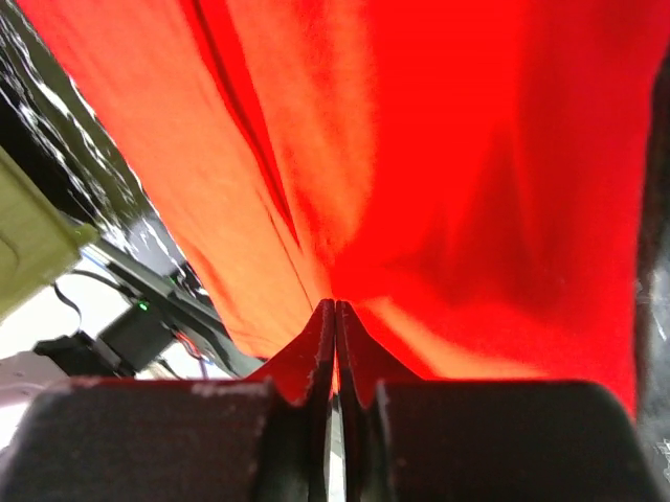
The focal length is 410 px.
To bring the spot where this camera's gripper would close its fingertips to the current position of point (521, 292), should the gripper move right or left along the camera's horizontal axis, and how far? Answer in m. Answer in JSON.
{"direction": "right", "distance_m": 0.051}

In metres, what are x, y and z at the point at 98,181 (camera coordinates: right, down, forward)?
(-0.177, -0.055, 0.300)

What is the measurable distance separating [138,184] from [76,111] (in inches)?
2.01

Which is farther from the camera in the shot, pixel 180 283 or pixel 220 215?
pixel 180 283

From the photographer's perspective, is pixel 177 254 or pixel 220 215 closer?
pixel 220 215

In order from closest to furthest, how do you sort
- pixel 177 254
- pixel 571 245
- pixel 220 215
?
pixel 571 245 < pixel 220 215 < pixel 177 254

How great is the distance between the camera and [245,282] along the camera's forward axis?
22.8 cm

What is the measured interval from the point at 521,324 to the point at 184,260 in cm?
24.4

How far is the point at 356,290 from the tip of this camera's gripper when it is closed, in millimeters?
12

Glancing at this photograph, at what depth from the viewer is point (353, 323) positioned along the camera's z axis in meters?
0.118

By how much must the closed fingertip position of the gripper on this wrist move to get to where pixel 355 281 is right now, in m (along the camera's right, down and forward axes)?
(0.008, -0.010, 0.003)

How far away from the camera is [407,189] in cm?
11.2

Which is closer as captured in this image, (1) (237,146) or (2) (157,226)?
(1) (237,146)

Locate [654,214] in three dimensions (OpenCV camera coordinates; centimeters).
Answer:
(6.1, -0.8, 7.8)

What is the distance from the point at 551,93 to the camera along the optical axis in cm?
7.6

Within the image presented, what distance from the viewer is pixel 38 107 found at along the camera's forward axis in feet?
0.892

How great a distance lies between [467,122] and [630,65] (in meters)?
0.031

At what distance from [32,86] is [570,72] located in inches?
11.84

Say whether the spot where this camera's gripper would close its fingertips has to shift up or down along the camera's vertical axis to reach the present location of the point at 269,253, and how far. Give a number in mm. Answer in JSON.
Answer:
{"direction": "up", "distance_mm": 20}

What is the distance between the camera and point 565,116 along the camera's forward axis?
0.077 m

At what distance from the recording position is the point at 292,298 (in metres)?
0.206

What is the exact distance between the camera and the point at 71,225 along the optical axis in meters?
0.404

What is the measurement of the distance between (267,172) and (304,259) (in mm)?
40

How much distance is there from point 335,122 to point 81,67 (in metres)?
0.141

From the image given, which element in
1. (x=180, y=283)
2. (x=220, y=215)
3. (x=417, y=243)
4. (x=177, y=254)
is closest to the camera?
(x=417, y=243)

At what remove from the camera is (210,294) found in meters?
0.269

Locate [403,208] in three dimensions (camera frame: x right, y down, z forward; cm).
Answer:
(1.8, -1.3, 11.7)
